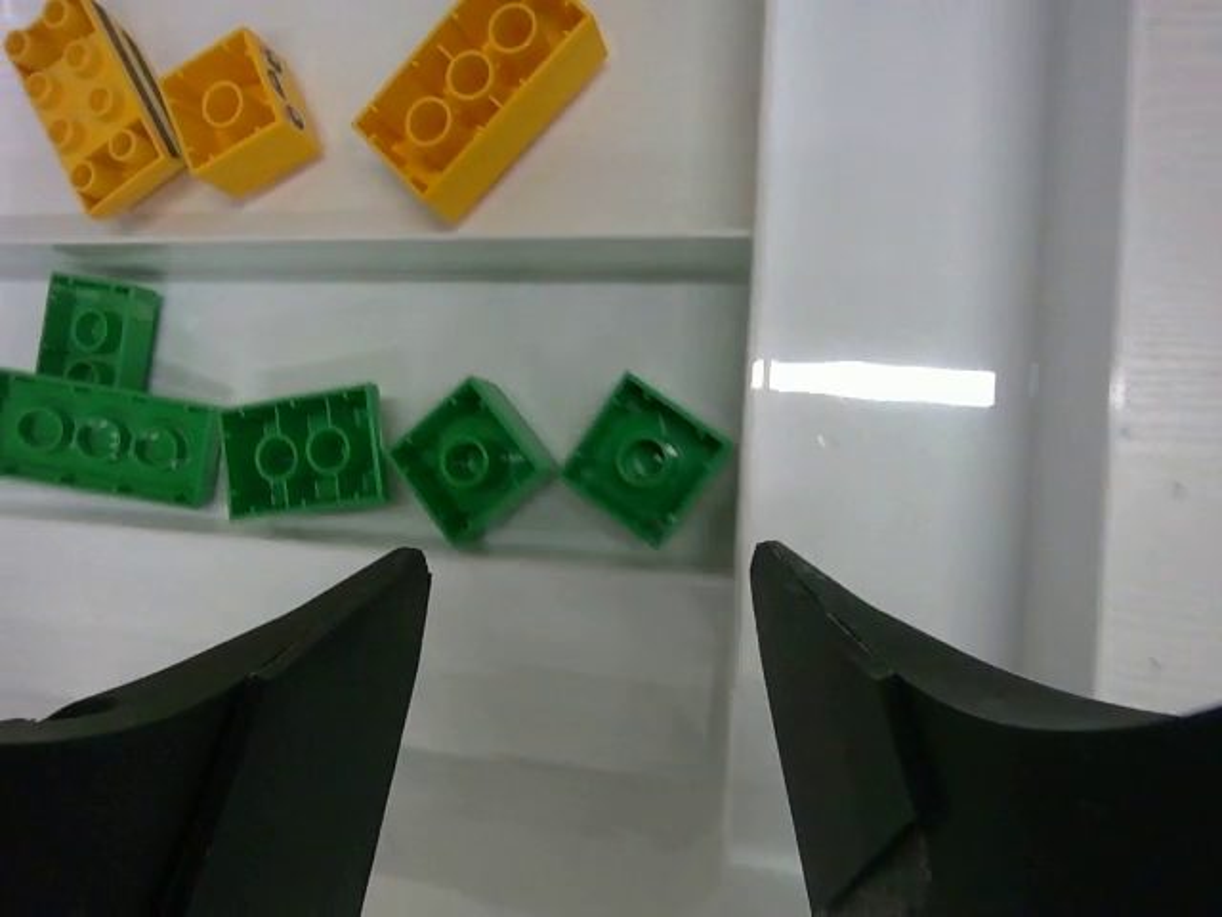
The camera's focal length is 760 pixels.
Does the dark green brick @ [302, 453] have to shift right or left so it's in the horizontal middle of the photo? Right
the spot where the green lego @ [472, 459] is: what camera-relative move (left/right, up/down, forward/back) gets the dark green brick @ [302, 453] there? 4.8 cm right, 0.2 cm down, 0.6 cm back
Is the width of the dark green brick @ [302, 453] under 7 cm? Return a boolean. True
